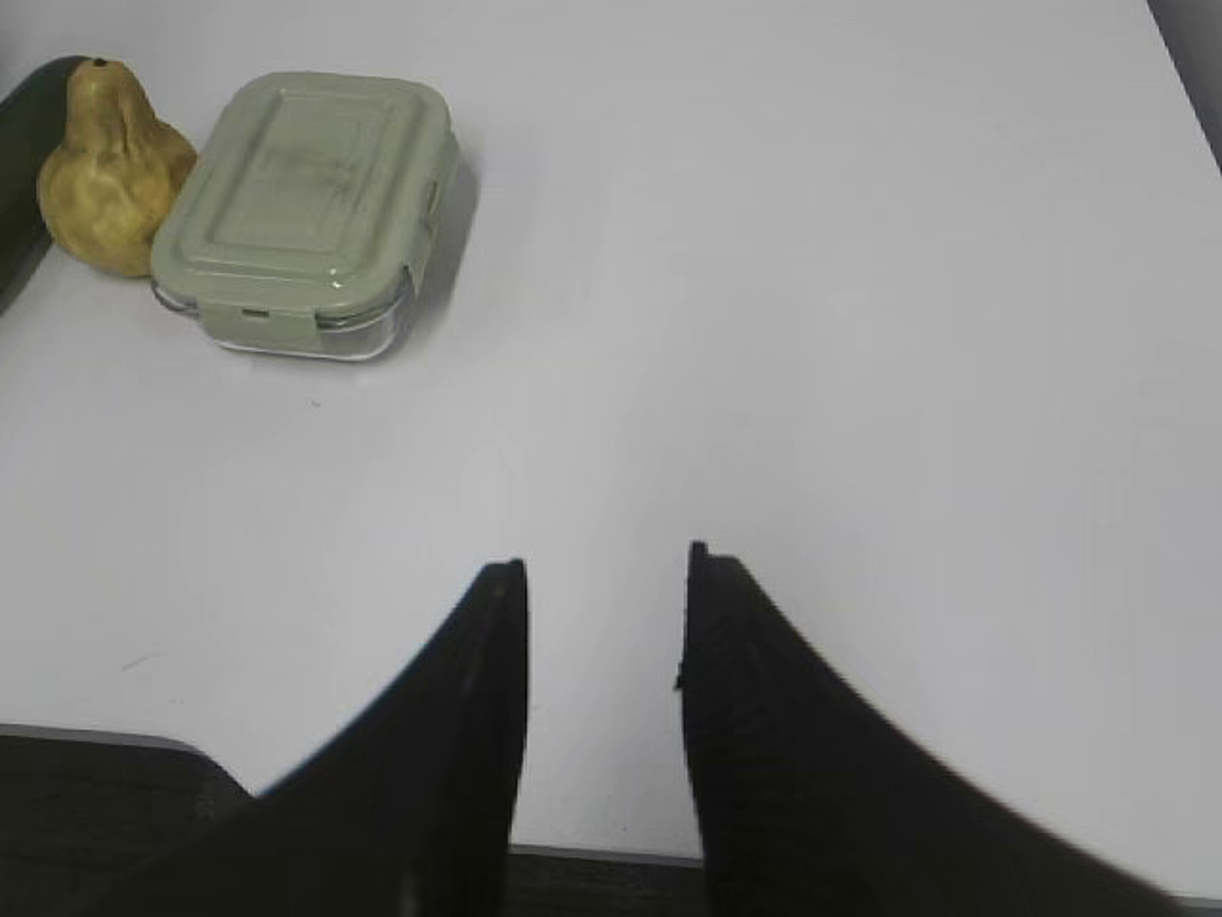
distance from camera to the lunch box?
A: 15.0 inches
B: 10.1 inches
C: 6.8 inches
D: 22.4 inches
A: 15.0 inches
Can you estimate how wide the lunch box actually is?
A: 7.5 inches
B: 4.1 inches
B: 4.1 inches
